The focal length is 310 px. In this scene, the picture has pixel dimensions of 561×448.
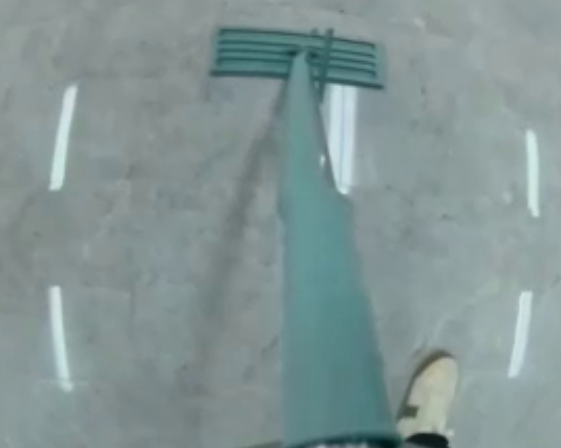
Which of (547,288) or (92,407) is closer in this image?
(92,407)

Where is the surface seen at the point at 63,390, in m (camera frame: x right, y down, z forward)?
(-0.436, 0.300, 0.497)

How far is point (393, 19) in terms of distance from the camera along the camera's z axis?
0.60 m

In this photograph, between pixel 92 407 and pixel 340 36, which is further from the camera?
pixel 340 36

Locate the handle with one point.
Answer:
[326,290]

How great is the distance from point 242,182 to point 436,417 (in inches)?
22.50

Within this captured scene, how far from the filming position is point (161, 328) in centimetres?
52.4

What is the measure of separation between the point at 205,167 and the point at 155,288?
0.23 metres

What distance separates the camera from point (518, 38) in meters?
0.64

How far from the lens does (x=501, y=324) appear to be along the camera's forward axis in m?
0.57

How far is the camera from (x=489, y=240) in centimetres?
58.1

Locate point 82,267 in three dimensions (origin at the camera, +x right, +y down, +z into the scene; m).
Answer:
(-0.360, 0.066, 0.525)

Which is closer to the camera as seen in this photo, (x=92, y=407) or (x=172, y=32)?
(x=92, y=407)

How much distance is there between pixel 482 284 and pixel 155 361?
2.218 ft

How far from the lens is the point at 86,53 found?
0.55 m

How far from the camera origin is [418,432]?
1.507 feet

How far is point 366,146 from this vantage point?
0.58 metres

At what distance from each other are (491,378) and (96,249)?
86.2 centimetres
